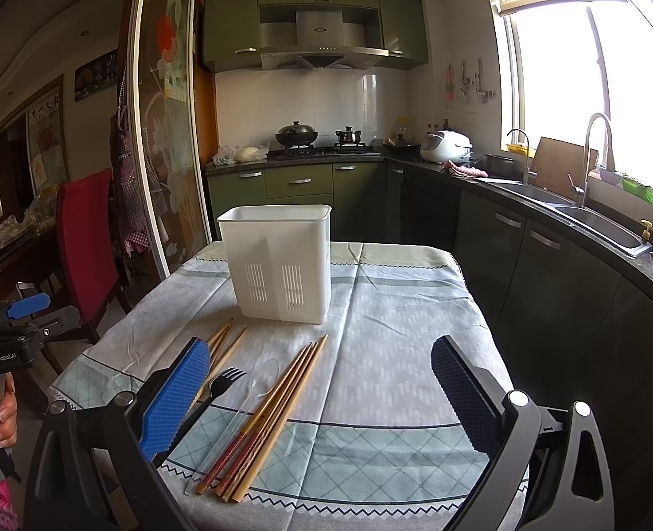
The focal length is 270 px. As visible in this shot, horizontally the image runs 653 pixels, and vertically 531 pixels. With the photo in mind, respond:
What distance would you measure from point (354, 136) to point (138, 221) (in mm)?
1639

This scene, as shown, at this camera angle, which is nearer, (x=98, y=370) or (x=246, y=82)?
(x=98, y=370)

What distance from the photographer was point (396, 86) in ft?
6.765

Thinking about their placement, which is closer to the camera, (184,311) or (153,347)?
(153,347)

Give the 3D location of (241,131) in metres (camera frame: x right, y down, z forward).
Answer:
(-0.711, -1.135, 2.030)

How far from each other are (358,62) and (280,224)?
7.121 feet

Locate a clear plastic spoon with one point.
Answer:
(248, 401)

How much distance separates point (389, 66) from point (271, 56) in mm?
1089

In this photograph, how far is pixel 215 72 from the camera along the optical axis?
1.741 m

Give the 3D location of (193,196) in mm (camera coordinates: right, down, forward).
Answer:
(-810, -425, 1499)

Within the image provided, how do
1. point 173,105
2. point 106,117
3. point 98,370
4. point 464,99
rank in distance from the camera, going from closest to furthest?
point 98,370, point 173,105, point 464,99, point 106,117

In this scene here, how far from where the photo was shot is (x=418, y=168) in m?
1.395

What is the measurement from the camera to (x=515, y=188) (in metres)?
1.035

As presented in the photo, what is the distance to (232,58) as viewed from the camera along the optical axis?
57.01 inches

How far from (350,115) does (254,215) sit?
216.7 cm

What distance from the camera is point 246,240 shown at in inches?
13.12

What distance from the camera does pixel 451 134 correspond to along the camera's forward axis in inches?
55.78

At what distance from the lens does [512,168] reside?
3.917 ft

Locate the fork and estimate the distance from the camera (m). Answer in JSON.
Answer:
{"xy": [217, 388], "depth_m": 0.274}

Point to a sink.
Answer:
(585, 213)
